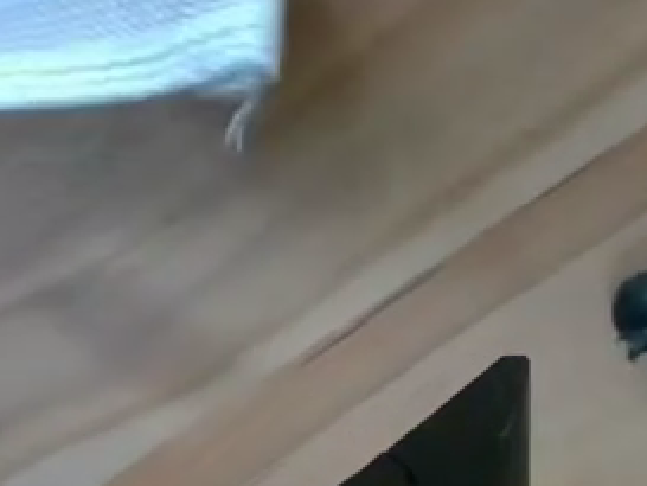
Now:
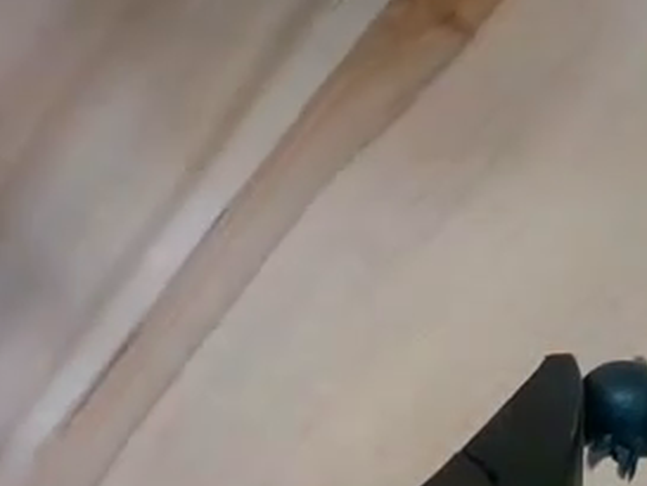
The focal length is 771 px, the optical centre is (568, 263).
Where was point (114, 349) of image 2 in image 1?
[403, 285]
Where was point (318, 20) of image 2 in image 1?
out of view
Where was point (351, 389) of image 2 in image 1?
[635, 401]
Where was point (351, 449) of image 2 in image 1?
[604, 466]
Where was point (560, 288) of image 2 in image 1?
out of view
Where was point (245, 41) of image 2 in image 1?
out of view
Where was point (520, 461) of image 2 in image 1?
on the gripper
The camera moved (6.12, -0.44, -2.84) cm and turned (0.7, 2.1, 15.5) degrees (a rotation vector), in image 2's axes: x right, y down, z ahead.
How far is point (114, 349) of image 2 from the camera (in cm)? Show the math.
In image 1: (403, 285)
Lens distortion: small
With the camera's turn undone = (403, 285) rotated by (-0.7, -2.1, -15.5) degrees = (387, 342)
Shift in x = 387 - 114 = 273 px
Pixels from centre = 387 - 568 = -181 px
Depth = (focal length * move right - pixels from centre * move ahead) / shift = (771 * 6.12 - (-181) * (-2.84)) / 273 = (4718.52 - 514.04) / 273 = 4204.48 / 273 = 15.4 cm
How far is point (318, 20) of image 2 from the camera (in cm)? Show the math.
In image 1: out of view, so can't triangulate
Depth: about 13.5 cm
